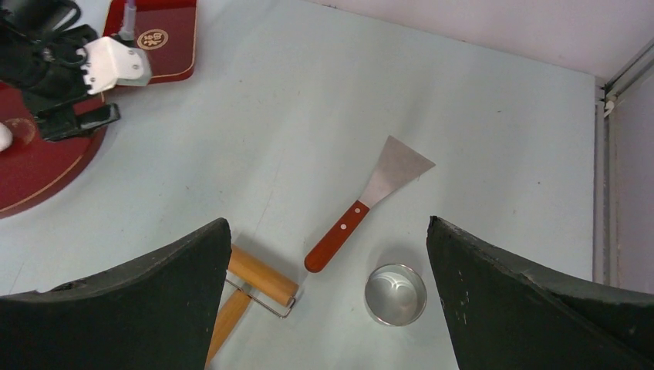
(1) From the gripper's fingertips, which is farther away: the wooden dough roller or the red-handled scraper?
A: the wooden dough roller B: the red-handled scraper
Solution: B
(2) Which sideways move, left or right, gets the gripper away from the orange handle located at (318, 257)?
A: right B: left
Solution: A
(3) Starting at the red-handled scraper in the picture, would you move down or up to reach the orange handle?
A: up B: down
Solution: B
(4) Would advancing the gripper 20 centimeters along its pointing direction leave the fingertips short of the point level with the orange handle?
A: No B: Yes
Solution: A
